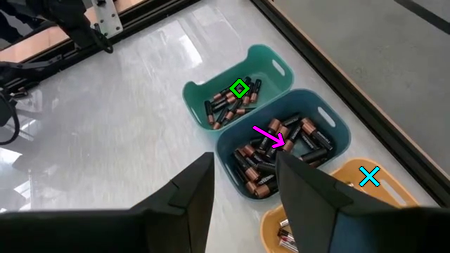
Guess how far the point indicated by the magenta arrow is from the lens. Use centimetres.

It's roughly 31.9cm from the lens.

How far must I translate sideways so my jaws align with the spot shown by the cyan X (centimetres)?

Close to 15.8cm right.

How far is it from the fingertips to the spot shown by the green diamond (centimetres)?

Looks like 28.8cm.

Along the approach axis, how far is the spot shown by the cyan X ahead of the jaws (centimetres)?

13.0cm from the fingertips.

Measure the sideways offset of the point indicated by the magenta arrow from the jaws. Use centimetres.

I'd say 7.0cm right.

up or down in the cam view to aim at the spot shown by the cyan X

It's down.

